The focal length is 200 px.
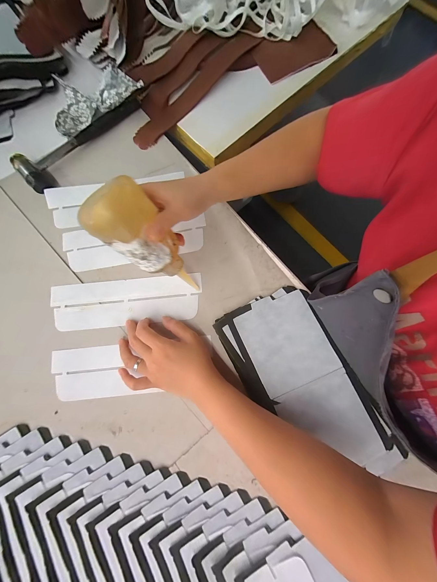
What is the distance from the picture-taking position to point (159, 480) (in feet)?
0.837

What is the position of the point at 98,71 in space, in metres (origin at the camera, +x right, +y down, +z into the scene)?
(-0.231, -0.422, 0.384)

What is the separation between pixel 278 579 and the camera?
0.751 ft

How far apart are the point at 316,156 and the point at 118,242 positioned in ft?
0.920

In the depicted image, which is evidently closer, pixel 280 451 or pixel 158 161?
pixel 280 451

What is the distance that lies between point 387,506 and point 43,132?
2.439ft

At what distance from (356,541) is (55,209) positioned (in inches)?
20.72

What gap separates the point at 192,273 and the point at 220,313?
0.248 ft

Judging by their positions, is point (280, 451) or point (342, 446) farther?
point (342, 446)

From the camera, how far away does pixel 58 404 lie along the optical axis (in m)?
0.276

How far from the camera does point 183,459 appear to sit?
10.31 inches

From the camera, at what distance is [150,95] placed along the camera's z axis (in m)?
0.356

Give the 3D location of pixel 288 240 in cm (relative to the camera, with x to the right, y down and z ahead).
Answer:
(44.3, -31.9, 126.5)

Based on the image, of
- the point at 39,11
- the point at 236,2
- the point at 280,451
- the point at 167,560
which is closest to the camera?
the point at 280,451

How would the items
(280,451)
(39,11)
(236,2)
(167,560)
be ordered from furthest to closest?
(236,2) → (39,11) → (167,560) → (280,451)

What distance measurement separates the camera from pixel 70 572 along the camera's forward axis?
9.10 inches

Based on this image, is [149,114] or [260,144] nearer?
[260,144]

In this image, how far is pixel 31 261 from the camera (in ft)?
1.046

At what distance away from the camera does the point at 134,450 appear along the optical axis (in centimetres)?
26.4

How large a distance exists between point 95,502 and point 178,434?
0.121m

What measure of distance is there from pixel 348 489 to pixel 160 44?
72.9 cm

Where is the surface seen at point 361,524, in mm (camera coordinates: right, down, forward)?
(111, 182, 156)

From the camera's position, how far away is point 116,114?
35.1 cm
